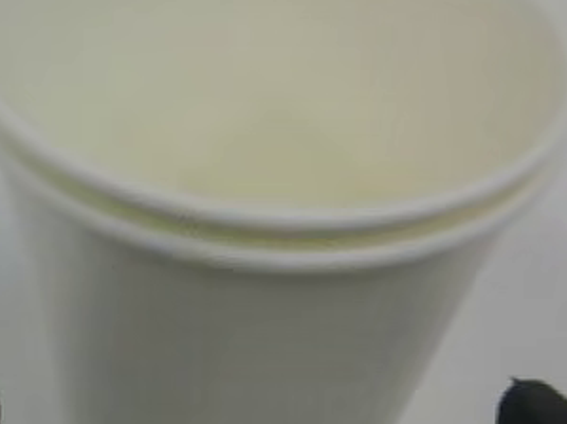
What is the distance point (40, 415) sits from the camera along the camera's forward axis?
0.550 ft

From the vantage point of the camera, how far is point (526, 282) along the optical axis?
209mm

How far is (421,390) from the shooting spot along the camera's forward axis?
183 mm

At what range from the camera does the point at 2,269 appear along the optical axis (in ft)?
0.632

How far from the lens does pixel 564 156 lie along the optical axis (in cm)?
24.1

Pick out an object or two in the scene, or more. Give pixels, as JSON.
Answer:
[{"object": "cup", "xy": [260, 220]}]

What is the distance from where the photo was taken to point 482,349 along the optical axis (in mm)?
193

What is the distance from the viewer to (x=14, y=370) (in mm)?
174
